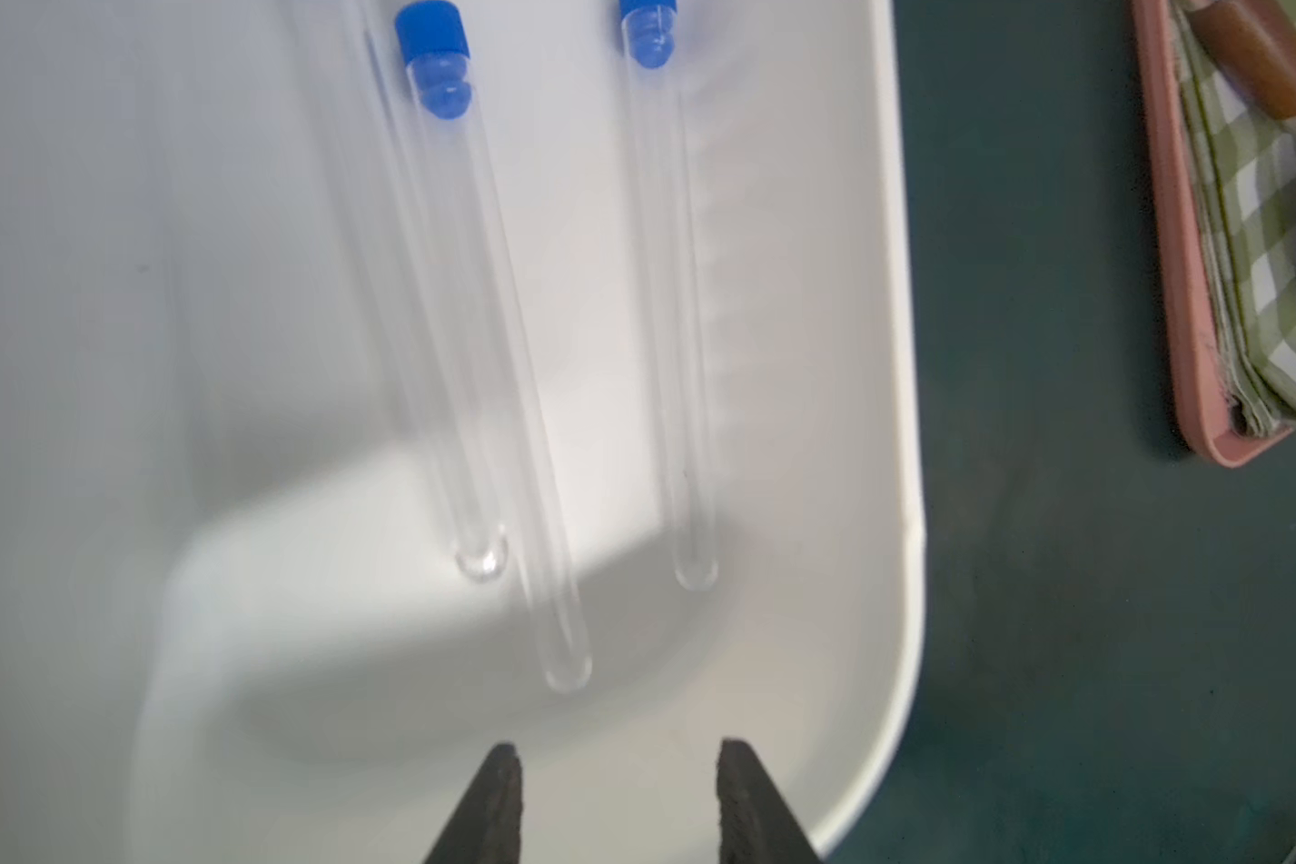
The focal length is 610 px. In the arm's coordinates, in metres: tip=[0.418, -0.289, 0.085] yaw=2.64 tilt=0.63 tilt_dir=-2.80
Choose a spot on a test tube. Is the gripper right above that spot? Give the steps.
Test tube: at (468, 276)
Where the gripper would land: (499, 645)
Error right in the image ≈ -0.008 m
Error up in the image ≈ 0.089 m
Image right, in the arm's axes = (cos(yaw), sin(yaw)) = (cos(2.64), sin(2.64)) = (-0.877, 0.481)
Image up, in the arm's axes = (-sin(yaw), cos(yaw)) = (-0.481, -0.877)
Move = error right × image right + error up × image up = -0.008 × (-0.877, 0.481) + 0.089 × (-0.481, -0.877) = (-0.036, -0.082) m
Goal = tip + move = (0.418, -0.289) + (-0.036, -0.082) = (0.382, -0.371) m
Distance to move = √((-0.036)² + (-0.082)²) = 0.090 m
Lined up (within 0.02 m)? 0.090 ≥ 0.02, so no
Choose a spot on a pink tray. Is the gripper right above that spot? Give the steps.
Pink tray: at (1219, 443)
Where the gripper would land: (499, 645)
Error right in the image ≈ 0.354 m
Error up in the image ≈ 0.045 m
Image right, in the arm's axes = (cos(yaw), sin(yaw)) = (cos(2.64), sin(2.64)) = (-0.877, 0.481)
Image up, in the arm's axes = (-sin(yaw), cos(yaw)) = (-0.481, -0.877)
Move = error right × image right + error up × image up = 0.354 × (-0.877, 0.481) + 0.045 × (-0.481, -0.877) = (-0.332, 0.131) m
Goal = tip + move = (0.418, -0.289) + (-0.332, 0.131) = (0.086, -0.158) m
Distance to move = √((-0.332)² + 0.131²) = 0.357 m
Lined up (within 0.02 m)? 0.357 ≥ 0.02, so no
